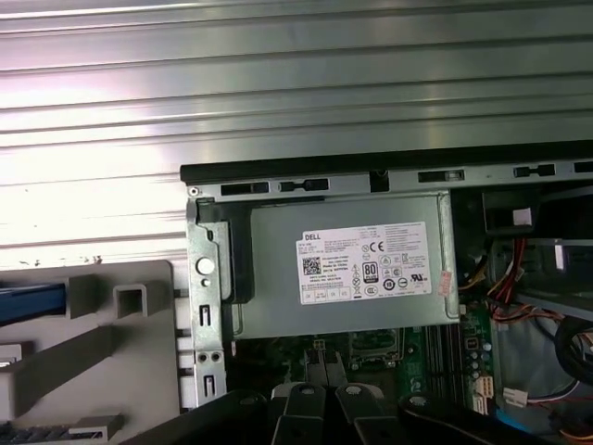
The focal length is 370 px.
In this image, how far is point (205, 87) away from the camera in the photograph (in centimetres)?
38.1

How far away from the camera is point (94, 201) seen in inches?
14.79

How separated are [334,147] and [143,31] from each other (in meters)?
0.237

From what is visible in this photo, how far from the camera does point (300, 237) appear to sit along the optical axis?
0.216 m

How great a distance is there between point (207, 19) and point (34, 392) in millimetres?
368

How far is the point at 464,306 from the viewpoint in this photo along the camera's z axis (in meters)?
0.338

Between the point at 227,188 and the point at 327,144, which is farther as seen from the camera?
the point at 327,144

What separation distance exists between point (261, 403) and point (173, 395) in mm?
305

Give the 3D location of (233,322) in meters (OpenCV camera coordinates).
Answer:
(-0.036, 0.055, 0.213)

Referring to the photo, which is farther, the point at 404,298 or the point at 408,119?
the point at 408,119

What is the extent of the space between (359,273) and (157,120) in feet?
0.922

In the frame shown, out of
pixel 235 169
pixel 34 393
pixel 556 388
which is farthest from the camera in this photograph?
pixel 556 388

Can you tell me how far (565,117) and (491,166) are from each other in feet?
0.858

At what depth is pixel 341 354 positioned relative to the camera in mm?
349

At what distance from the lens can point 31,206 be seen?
0.375 metres

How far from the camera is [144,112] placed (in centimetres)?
37.9

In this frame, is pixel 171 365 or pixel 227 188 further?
pixel 171 365

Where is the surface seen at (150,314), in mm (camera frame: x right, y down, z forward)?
(-133, 80, 334)

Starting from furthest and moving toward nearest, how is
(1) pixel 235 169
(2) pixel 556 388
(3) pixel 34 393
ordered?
(2) pixel 556 388 → (3) pixel 34 393 → (1) pixel 235 169

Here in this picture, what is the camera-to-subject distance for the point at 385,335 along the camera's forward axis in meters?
0.346

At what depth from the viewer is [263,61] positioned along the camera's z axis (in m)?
0.382

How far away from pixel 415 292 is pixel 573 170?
0.115 meters

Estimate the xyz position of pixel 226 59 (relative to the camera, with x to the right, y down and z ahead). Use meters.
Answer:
(-0.073, -0.176, 0.382)
